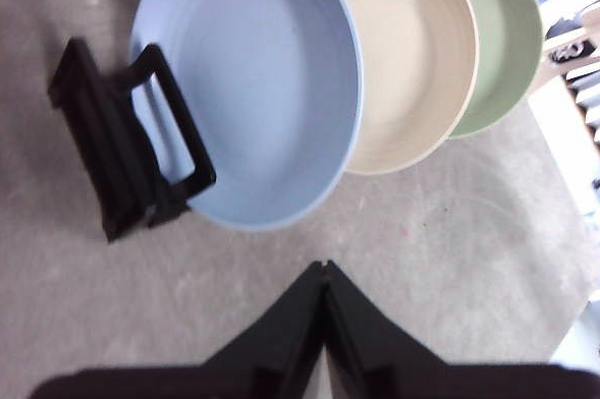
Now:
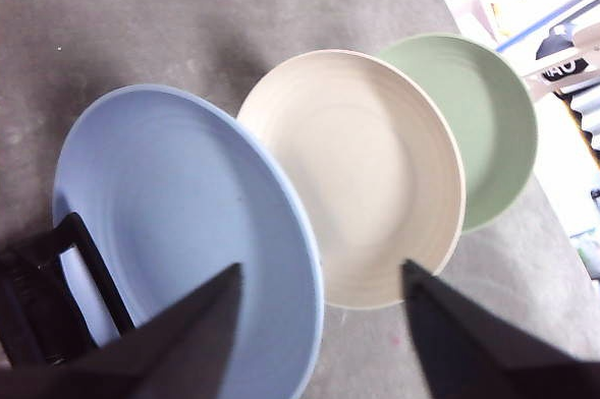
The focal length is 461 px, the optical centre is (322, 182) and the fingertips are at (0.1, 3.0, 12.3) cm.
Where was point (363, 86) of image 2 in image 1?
out of view
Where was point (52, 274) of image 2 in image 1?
[128, 107]
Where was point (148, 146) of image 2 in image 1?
out of view
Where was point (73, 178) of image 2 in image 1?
[151, 18]
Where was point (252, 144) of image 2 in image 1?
out of view
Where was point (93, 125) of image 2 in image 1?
out of view
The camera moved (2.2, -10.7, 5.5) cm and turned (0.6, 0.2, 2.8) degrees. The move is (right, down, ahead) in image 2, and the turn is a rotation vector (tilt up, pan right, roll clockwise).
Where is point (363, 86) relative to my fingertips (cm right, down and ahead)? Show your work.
Same point in image 1: out of view, so can't triangulate
Depth by eye: about 34.3 cm
Right of the camera = (x - centre x) * depth / focal length = (363 - 322) * 34.3 / 461 = 3.1 cm
Down from the camera = (y - centre y) * depth / focal length = (86 - 182) * 34.3 / 461 = -7.1 cm
From the fingertips = (right, down, depth) - fingertips = (3.1, -7.1, 34.3) - (0.1, 3.0, 12.3) = (3.0, -10.1, 22.0) cm
Would the fingertips close on that exact spot? no
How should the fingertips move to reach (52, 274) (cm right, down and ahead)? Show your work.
Same point in image 1: (128, 107)
Lens distortion: small
Corrected for the turn = (128, 107) rotated by (-0.6, -0.2, -2.8) degrees = (123, 121)
Shift in y = 121 - 274 = -153 px
Pixels from centre = 121 - 182 = -61 px
Depth = (focal length * move down - pixels from centre * move ahead) / shift = (461 * (-10.7) - (-61) * 5.5) / (-153) = (-4932.7 - (-335.5)) / (-153) = -4597.2 / (-153) = 30.0 cm
Right of the camera: about -17.4 cm
Down from the camera: about 5.9 cm
From the fingertips = (right, down, depth) - fingertips = (-17.4, 5.9, 30.0) - (0.1, 3.0, 12.3) = (-17.5, 2.9, 17.7) cm
Would the fingertips close on that exact spot? no
